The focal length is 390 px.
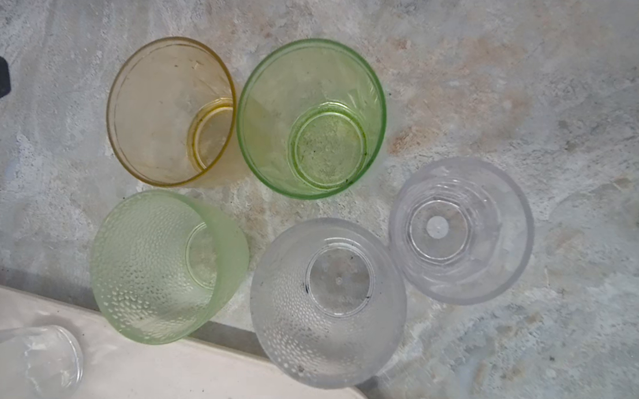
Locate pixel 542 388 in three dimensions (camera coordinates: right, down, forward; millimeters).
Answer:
(135, 108, 237)

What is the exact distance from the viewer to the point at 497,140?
0.25 metres

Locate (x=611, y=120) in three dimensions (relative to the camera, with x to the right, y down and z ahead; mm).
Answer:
(177, -45, 240)

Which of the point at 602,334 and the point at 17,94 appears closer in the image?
the point at 602,334

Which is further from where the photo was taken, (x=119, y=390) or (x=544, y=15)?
(x=119, y=390)

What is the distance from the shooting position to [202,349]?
265 millimetres

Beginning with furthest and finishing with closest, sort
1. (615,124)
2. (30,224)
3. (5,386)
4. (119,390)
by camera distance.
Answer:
(30,224) > (119,390) > (615,124) > (5,386)

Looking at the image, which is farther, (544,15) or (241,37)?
(241,37)

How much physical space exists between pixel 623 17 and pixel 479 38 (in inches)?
3.26

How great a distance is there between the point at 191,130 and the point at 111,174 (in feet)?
0.24

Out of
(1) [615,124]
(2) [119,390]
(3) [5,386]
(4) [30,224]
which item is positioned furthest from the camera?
(4) [30,224]

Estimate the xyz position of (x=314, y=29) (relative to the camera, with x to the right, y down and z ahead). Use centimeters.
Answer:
(-0.4, -11.2, 27.4)

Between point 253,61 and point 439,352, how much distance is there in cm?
22.5

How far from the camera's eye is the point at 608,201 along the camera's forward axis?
238mm

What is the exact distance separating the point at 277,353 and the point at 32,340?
195mm

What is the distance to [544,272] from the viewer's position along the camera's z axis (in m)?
0.24

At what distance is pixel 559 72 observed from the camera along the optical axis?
0.810 feet

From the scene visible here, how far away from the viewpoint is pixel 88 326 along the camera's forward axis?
0.927ft

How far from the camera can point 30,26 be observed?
0.31 metres

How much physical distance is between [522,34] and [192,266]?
263mm

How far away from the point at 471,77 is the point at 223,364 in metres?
0.24

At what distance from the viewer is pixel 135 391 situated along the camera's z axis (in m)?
0.27

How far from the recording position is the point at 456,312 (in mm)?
248
